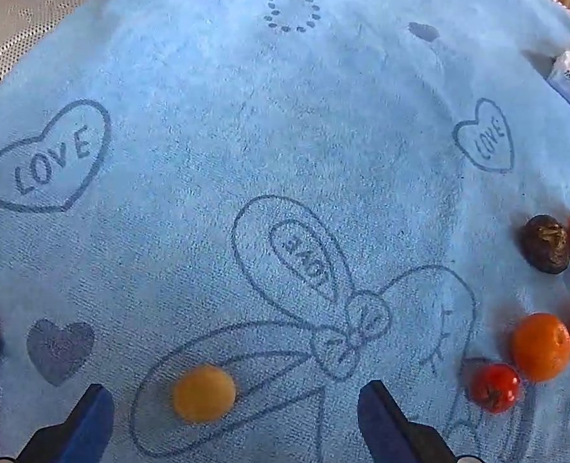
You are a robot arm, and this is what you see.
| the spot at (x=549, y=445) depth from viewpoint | 0.178 m |
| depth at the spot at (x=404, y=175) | 0.246 m |
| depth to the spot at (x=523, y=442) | 0.176 m |
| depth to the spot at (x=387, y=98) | 0.275 m |
